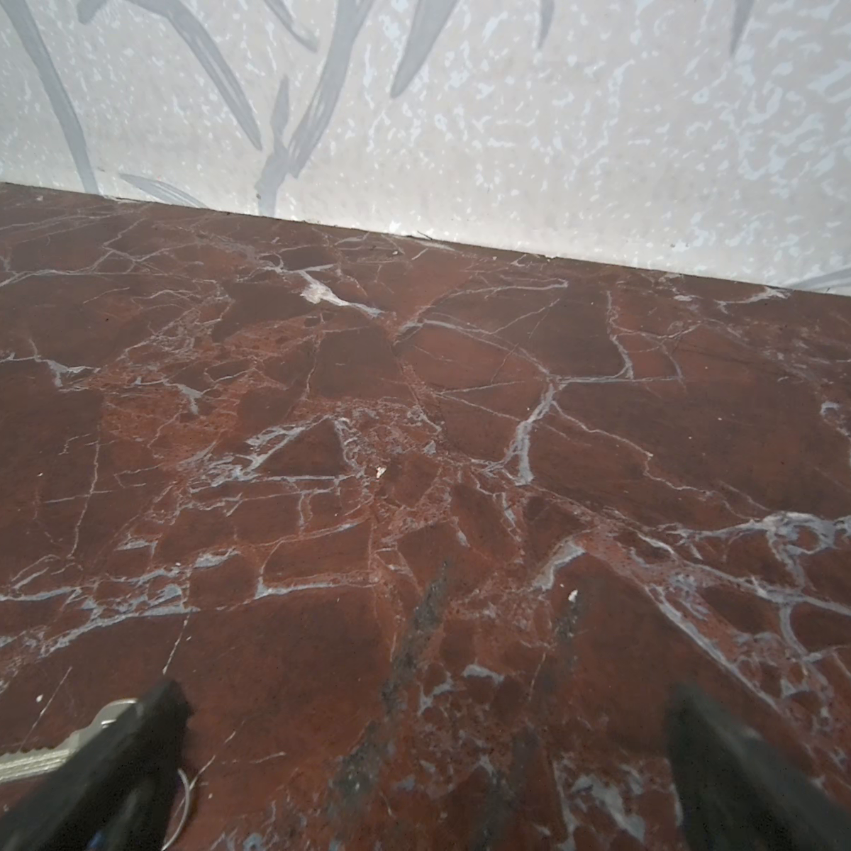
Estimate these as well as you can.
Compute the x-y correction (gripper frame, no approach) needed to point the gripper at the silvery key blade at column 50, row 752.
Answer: 12.0 cm to the left, 7.3 cm down
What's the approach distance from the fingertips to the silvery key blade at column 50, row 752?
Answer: 3.6 cm
